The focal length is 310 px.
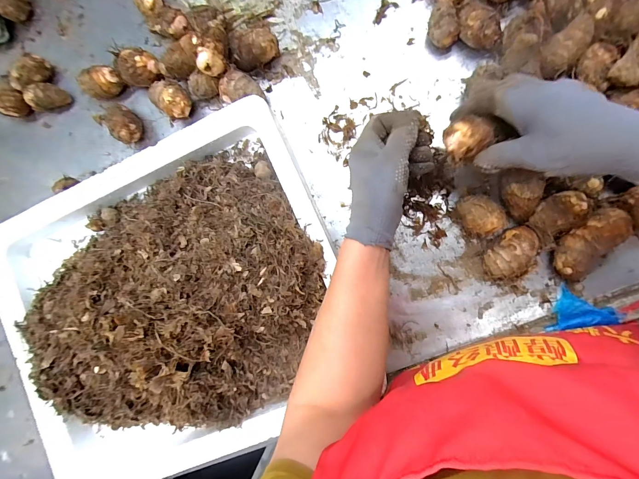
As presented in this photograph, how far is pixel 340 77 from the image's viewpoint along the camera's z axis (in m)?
0.413

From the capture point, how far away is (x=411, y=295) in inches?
15.46

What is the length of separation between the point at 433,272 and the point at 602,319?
17.7 centimetres

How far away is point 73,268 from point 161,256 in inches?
7.50

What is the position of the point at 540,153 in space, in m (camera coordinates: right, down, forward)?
(0.189, -0.074, 0.265)

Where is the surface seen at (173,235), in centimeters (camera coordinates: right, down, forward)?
(-16.0, -0.5, 33.9)

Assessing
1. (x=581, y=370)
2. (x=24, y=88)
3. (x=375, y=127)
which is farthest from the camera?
(x=24, y=88)

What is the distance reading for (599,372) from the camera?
7.93 inches

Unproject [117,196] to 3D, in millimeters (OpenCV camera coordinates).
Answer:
(-275, -59, 422)

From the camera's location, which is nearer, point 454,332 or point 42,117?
point 454,332

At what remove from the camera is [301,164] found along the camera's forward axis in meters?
0.415

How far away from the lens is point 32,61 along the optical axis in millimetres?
457

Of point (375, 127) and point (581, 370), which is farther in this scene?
point (375, 127)

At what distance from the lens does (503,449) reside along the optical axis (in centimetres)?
15.0

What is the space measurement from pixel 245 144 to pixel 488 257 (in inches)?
12.91

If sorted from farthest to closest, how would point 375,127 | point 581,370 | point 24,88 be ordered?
point 24,88 > point 375,127 > point 581,370

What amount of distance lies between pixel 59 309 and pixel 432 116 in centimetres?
52.9

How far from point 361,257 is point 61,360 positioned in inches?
14.47

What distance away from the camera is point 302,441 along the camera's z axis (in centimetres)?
25.9

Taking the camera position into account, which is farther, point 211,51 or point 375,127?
point 211,51

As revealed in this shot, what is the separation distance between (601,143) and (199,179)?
15.11 inches

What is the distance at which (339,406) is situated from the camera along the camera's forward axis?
0.276 metres

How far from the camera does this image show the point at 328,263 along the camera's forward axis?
35.3cm
